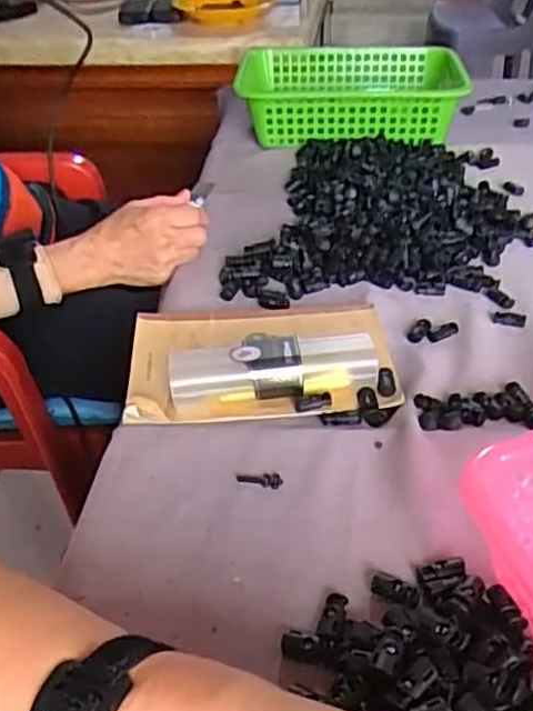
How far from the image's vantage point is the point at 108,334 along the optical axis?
727 mm

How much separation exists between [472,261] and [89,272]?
37.5 centimetres

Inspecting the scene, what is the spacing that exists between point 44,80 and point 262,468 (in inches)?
56.30

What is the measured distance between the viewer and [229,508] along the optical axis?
432 mm

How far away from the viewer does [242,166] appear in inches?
36.67

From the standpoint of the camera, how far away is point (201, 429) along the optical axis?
499mm

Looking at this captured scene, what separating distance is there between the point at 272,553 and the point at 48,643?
0.153 meters

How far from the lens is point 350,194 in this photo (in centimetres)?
75.1

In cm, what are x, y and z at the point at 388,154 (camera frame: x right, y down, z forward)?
(13.9, -22.2, 82.7)

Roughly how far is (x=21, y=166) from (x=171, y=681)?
35.63 inches

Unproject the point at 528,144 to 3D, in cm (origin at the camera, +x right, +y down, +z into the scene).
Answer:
(34.6, -27.3, 95.5)

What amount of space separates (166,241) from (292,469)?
0.325m

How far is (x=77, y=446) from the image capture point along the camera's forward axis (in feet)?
2.649

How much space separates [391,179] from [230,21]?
1.047m

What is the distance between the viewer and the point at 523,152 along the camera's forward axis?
0.929 metres

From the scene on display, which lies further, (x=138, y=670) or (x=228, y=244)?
(x=228, y=244)

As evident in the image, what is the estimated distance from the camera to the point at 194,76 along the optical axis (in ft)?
5.212

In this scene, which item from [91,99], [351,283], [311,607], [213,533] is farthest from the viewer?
[91,99]

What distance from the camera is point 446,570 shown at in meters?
0.376

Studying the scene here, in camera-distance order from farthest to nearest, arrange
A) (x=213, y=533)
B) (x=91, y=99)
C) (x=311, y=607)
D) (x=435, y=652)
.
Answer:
(x=91, y=99), (x=213, y=533), (x=311, y=607), (x=435, y=652)

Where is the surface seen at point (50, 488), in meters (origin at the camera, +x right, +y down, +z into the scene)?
(-0.254, 0.158, 0.822)

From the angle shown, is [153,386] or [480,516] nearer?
[480,516]

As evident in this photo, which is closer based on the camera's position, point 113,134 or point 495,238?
point 495,238
